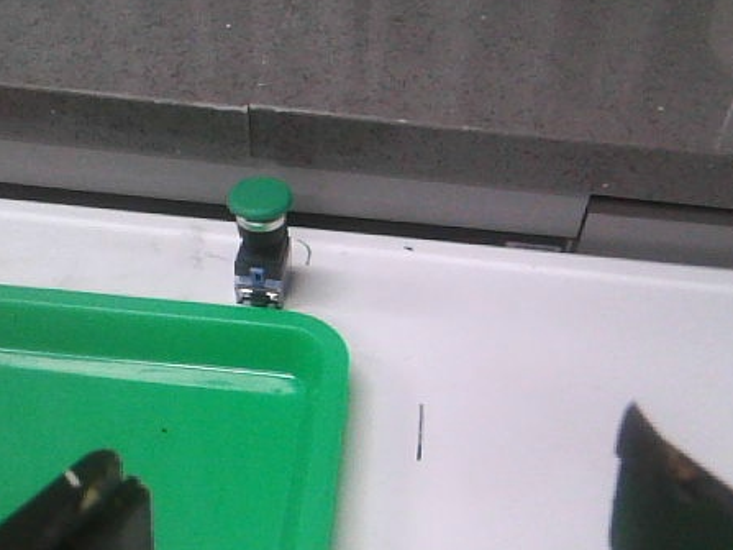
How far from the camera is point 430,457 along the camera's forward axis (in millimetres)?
429

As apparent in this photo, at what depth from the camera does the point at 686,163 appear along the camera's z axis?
0.500m

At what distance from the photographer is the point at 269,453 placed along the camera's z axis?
0.422 meters

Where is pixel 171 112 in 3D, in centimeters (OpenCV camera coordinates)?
(-12.3, -10.2, 51.0)

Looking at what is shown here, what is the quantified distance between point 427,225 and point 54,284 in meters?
0.252

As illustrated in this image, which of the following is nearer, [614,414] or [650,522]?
[650,522]

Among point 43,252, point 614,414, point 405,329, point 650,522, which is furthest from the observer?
point 43,252

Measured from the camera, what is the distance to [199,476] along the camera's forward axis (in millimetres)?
409

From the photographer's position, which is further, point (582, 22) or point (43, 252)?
point (582, 22)

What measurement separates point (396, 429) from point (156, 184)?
0.824 feet

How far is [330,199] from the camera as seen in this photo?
56.0 centimetres

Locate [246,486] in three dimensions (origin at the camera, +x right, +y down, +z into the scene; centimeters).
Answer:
(-6.0, 10.7, 40.6)

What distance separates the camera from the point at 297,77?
53.6cm

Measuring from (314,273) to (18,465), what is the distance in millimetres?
213

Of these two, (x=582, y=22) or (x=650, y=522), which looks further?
(x=582, y=22)

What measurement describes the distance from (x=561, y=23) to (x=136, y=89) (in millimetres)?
323

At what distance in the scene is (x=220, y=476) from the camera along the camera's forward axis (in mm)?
410

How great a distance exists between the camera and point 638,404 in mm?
465

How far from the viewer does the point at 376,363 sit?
0.477 metres

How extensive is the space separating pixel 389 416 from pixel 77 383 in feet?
0.572

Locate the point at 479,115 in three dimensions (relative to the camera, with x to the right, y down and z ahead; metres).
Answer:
(0.072, -0.101, 0.513)

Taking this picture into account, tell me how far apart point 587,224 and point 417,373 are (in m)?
0.173

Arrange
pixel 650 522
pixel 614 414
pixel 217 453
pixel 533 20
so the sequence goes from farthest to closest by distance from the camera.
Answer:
1. pixel 533 20
2. pixel 614 414
3. pixel 217 453
4. pixel 650 522
